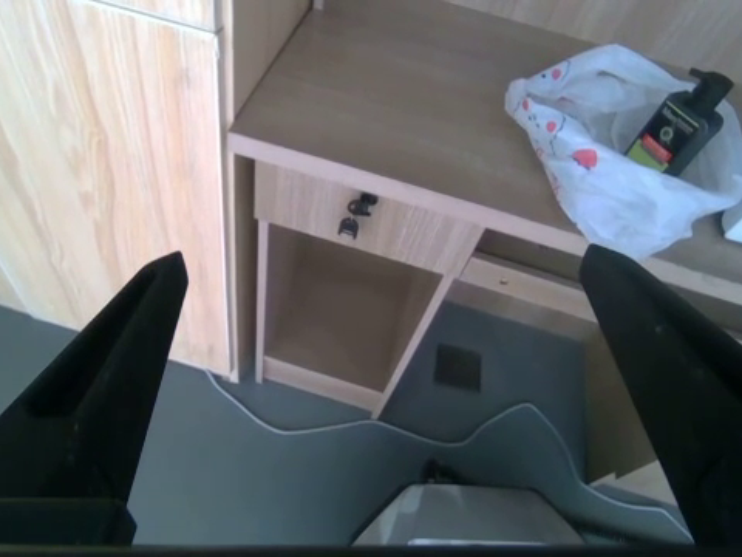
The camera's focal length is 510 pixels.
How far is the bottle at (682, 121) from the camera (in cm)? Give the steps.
True size ~ 6.4 cm
Edges: (662, 105), (707, 140)
Size in the image = sqrt((707 - 662)**2 + (140 - 105)**2) = 57 px
Depth = focal length * true size / size in the image = 510 * 6.4 / 57 = 57.3 cm
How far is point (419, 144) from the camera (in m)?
0.62
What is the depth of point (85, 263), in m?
0.85
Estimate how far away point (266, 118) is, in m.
0.60
